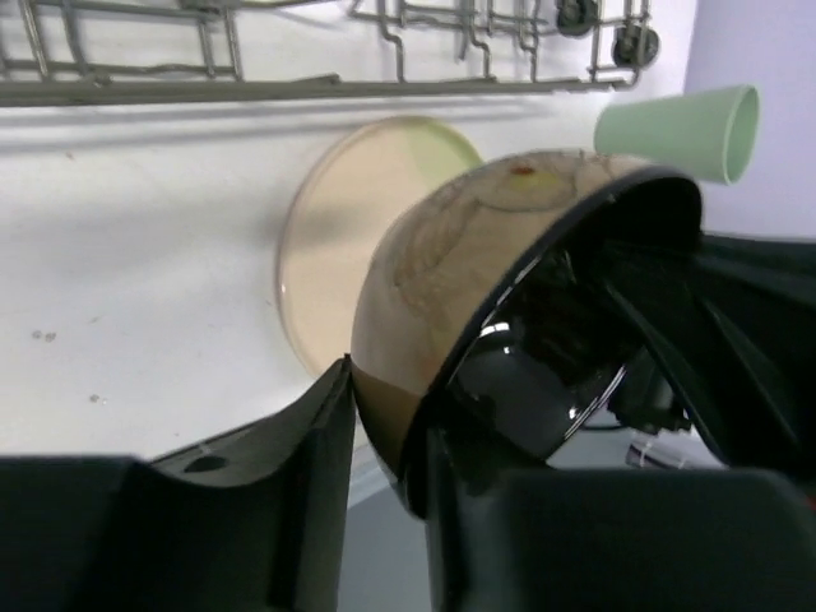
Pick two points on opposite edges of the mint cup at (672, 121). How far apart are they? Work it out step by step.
Actual size: about 13.9 cm
Edges: (606, 108), (753, 138)
Size in pixels = sqrt((753 - 606)^2 + (138 - 108)^2) = 150 px
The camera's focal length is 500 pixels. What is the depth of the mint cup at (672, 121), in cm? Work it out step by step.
Depth = focal length * actual size / size in pixels = 500 * 13.9 / 150 = 46.3 cm
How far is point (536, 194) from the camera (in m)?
0.103
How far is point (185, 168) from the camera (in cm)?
25.5
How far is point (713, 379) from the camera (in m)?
0.155
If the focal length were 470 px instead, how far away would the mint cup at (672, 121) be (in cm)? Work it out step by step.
Depth = focal length * actual size / size in pixels = 470 * 13.9 / 150 = 43.6 cm
